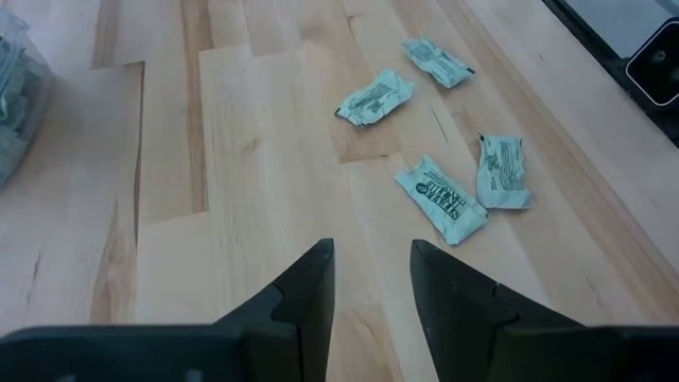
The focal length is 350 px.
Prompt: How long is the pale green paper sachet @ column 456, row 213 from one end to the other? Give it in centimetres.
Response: It measures roughly 5.4 cm.

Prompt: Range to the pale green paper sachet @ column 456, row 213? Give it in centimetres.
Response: It's 20.7 cm away.

